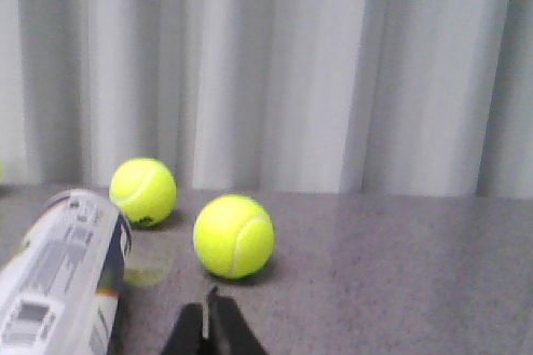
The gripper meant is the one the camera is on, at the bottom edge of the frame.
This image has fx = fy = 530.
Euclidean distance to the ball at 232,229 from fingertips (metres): 0.298
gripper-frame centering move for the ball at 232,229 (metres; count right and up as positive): 0.021, -0.099
